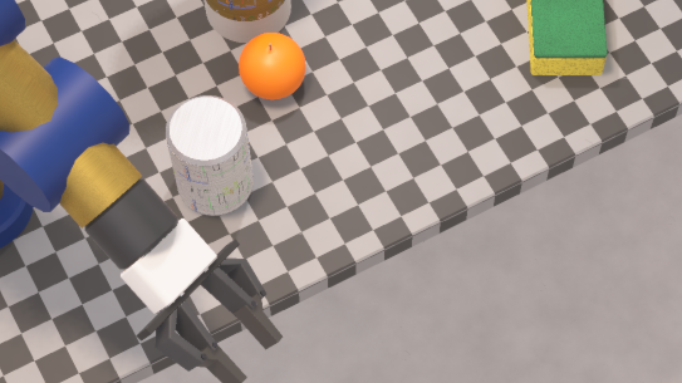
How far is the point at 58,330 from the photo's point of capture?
1.499m

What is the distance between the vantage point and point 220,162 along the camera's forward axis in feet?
4.781

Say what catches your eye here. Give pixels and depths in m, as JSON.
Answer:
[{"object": "sponge", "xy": [565, 19], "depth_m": 1.602}, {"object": "can", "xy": [210, 155], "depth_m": 1.457}]

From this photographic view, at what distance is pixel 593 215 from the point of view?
8.050 ft

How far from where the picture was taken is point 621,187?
8.119 feet

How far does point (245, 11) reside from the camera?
5.215ft

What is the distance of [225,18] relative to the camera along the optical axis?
1608 mm

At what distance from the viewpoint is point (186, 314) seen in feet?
4.110

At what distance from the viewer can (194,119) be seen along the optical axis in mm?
1473
